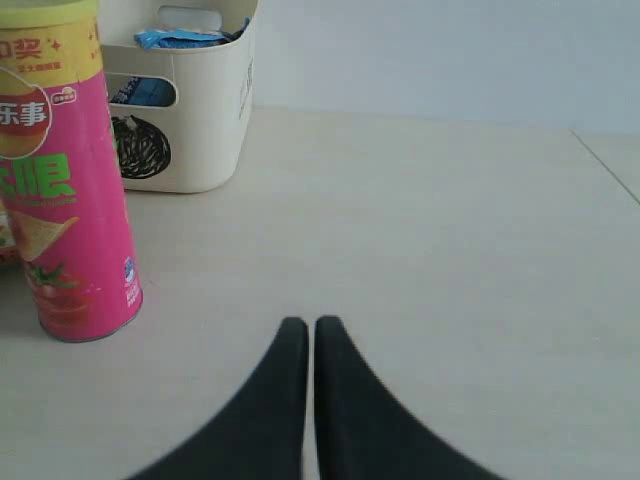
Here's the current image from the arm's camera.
Query: What's the approach-axis offset to the circle bin seen at column 189, row 111 from the fingertips?
A: 0.149 metres
B: 0.070 metres
C: 0.033 metres
D: 0.320 metres
Result: D: 0.320 metres
Query: Operator check: the circle bin seen at column 189, row 111 left or right of TCP?
A: left
B: right
Result: A: left
Query: you're the gripper. is the pink tube seen at column 60, row 190 less than 0.11 metres from your fingertips?
A: No
B: Yes
Result: A: No
